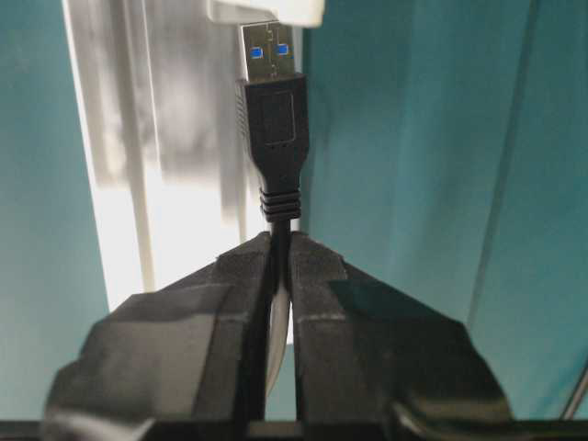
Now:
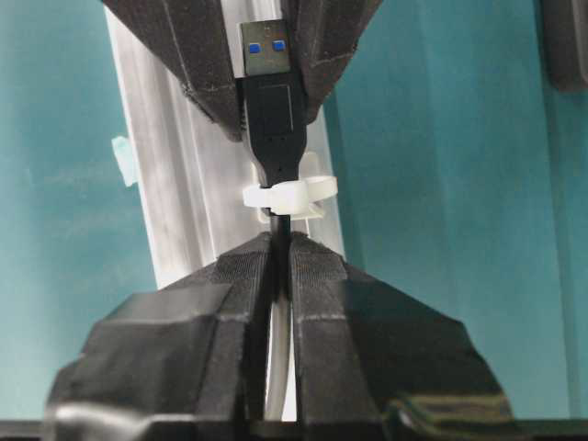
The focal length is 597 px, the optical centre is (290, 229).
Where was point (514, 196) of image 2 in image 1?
[483, 45]
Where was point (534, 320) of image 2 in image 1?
[466, 177]
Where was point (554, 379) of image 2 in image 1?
[468, 234]
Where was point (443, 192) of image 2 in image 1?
[411, 28]
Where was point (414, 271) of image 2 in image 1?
[363, 112]
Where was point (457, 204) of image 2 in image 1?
[423, 45]
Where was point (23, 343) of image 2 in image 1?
out of view
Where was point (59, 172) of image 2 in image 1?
out of view
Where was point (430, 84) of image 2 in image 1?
out of view
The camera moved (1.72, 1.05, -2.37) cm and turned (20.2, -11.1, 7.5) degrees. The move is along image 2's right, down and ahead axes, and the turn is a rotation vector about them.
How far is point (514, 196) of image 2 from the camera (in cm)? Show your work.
Match in image 1: (483, 45)
Lens distortion: small
With the camera's turn undone = (483, 45) rotated by (-20.2, 11.1, -7.5) degrees = (594, 223)
Disparity in x = 594 - 514 = 80 px
Pixels from centre = 594 - 290 = 304 px
Depth = (focal length * move right - pixels from centre * move ahead) / disparity = (597 * 1.72 - 304 * (-2.37)) / 80 = (1026.84 - (-720.48)) / 80 = 1747.32 / 80 = 21.8 cm
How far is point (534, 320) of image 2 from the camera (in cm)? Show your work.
Match in image 1: (466, 177)
Lens distortion: small
With the camera's turn undone = (466, 177) rotated by (-20.2, 11.1, -7.5) degrees = (614, 362)
Disparity in x = 614 - 534 = 80 px
Pixels from centre = 614 - 290 = 324 px
Depth = (focal length * move right - pixels from centre * move ahead) / disparity = (597 * 1.72 - 324 * (-2.37)) / 80 = (1026.84 - (-767.88)) / 80 = 1794.72 / 80 = 22.4 cm
